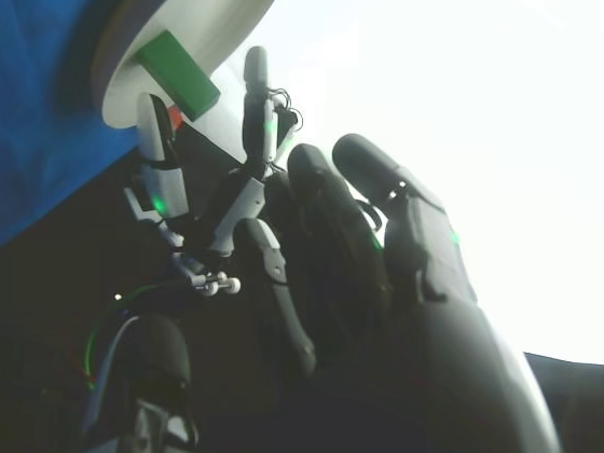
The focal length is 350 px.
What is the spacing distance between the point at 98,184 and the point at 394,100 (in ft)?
1.297

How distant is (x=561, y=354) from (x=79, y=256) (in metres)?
0.869

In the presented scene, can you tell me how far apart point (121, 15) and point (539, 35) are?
1.130ft

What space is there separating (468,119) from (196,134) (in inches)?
15.52

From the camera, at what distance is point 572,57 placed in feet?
1.054

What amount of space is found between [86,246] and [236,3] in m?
0.336

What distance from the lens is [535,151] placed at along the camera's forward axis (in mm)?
408

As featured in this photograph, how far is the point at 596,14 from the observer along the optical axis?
0.287 m

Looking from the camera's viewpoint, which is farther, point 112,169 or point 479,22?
point 112,169

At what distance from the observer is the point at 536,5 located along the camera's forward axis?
12.06 inches

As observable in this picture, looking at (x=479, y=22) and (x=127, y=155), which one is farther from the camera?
(x=127, y=155)

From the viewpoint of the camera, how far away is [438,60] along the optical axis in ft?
1.272

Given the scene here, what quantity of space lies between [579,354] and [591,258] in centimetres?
31.0

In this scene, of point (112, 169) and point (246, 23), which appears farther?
point (112, 169)

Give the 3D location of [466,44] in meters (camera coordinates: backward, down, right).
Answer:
(-0.362, -0.185, 0.167)

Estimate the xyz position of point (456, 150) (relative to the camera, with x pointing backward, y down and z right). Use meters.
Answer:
(-0.459, -0.099, 0.201)

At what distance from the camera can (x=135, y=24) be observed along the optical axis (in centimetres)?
19.3

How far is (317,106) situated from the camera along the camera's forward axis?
1.673 feet

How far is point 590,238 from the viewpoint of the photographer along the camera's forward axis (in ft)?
1.490

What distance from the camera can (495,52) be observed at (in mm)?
353

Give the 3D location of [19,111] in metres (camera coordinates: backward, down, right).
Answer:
(-0.223, -0.070, -0.173)
